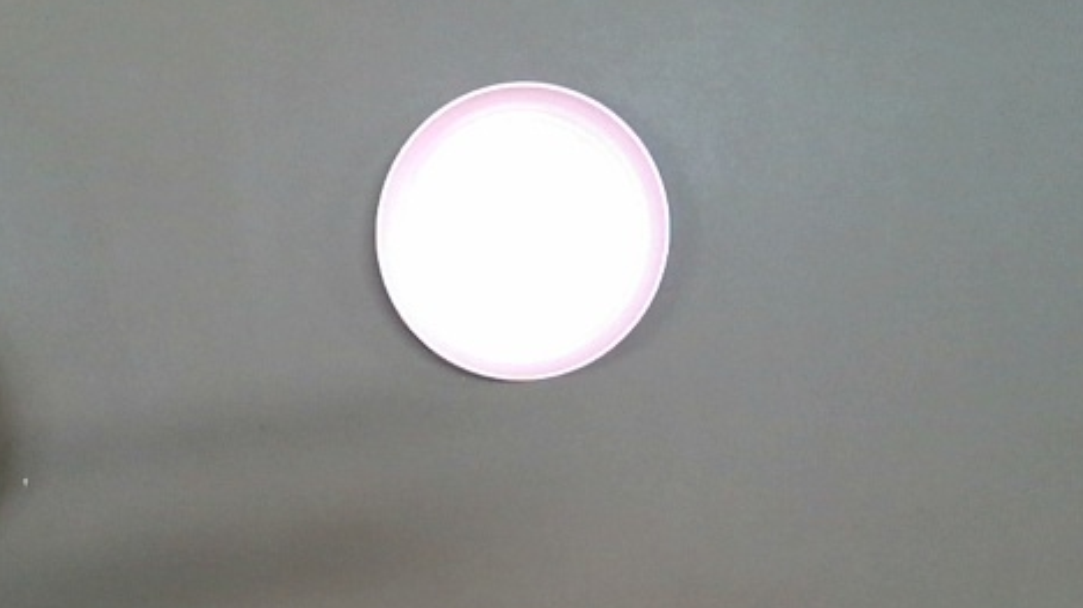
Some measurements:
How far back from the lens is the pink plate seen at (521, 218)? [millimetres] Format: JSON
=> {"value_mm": 603}
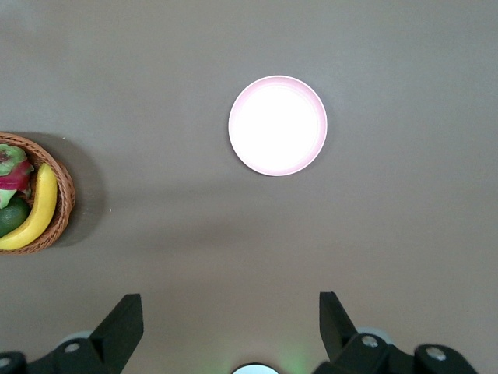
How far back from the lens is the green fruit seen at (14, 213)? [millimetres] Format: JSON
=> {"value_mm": 593}
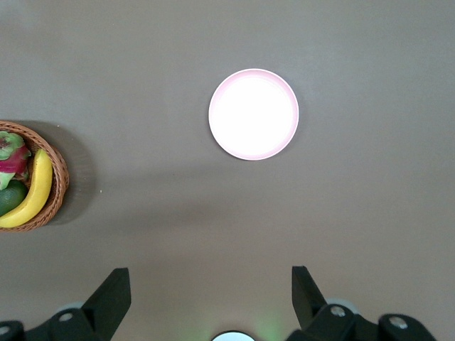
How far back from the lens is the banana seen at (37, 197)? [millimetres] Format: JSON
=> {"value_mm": 596}
